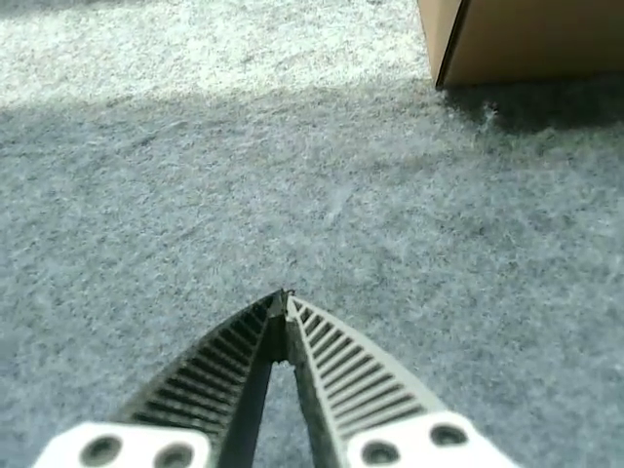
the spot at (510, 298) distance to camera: 15.7 centimeters
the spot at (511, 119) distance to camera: 18.1 centimeters
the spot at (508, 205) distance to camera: 16.9 centimeters
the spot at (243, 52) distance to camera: 20.5 centimeters
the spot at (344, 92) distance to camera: 19.3 centimeters
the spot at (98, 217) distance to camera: 18.1 centimeters
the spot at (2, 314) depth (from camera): 17.0 centimeters
